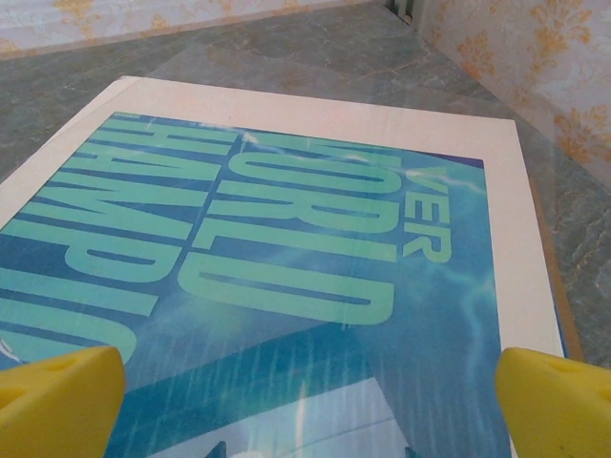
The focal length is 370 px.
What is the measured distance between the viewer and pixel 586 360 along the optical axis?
0.510ft

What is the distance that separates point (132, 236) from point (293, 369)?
111 mm

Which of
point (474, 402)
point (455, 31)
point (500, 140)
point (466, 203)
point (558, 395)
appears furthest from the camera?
point (455, 31)

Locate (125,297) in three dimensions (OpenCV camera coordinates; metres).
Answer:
(-0.086, 0.033, 0.173)

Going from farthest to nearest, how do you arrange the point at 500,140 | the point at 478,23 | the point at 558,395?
1. the point at 478,23
2. the point at 500,140
3. the point at 558,395

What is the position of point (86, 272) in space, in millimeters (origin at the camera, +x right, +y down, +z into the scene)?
(-109, 23, 182)

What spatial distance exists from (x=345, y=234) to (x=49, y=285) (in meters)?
0.15

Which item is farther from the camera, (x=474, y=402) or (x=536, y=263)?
(x=536, y=263)

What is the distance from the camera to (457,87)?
291mm

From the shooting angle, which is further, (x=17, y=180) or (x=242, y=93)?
(x=242, y=93)

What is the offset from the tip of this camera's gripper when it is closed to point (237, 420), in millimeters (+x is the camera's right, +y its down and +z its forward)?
(-28, 38, 47)

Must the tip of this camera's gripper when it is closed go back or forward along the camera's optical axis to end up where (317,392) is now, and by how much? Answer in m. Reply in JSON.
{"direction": "forward", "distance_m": 0.053}

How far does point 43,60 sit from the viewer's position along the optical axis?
324mm

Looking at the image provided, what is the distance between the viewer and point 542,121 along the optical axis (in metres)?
0.26

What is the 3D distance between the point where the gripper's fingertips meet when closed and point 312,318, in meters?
0.07

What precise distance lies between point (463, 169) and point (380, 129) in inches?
2.44

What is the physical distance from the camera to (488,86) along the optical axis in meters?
0.37

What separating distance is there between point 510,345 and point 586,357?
3.1 cm

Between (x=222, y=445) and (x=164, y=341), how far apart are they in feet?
0.16

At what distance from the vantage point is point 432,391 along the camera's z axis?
14.6cm

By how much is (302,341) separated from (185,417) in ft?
0.17

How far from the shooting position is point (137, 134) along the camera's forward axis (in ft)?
0.83

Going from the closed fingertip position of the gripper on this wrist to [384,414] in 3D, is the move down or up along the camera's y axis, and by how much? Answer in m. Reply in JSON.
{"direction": "down", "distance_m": 0.037}

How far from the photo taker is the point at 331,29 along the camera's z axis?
1.175ft

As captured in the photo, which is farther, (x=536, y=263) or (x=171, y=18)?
(x=171, y=18)

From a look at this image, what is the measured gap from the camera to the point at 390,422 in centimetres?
13.9

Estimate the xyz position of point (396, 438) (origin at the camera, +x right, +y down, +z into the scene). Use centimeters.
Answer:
(3.2, 7.8, 13.6)
